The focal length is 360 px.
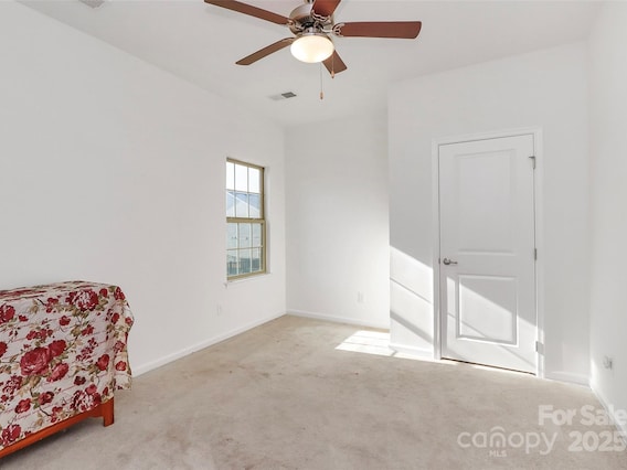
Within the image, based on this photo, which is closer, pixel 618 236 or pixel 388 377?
pixel 618 236

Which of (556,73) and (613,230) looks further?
(556,73)

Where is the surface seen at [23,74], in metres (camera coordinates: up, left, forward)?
(1.09, 1.97, 2.34)

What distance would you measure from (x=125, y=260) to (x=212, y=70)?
76.2 inches

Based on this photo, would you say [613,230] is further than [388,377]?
No

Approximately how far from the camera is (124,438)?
212cm

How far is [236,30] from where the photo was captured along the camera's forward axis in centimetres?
268

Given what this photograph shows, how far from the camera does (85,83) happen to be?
2701 mm

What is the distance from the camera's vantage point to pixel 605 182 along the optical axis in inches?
101

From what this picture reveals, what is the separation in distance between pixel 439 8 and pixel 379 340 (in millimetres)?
3209

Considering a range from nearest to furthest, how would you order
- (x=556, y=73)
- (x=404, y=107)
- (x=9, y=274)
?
(x=9, y=274) → (x=556, y=73) → (x=404, y=107)

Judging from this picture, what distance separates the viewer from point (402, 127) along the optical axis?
12.1 ft

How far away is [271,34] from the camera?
274cm

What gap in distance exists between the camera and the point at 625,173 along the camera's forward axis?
7.23 feet

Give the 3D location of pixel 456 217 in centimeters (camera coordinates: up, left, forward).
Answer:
(16, -134, 342)

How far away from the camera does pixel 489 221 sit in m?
3.29

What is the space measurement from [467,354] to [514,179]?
165cm

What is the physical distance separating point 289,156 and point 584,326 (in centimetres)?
392

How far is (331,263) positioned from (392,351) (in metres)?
1.63

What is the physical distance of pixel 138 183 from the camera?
3.11m

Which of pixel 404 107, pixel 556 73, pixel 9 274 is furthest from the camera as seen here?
pixel 404 107

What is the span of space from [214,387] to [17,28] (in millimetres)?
2907

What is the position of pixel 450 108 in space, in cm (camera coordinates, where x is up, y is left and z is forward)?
(120, -130, 346)
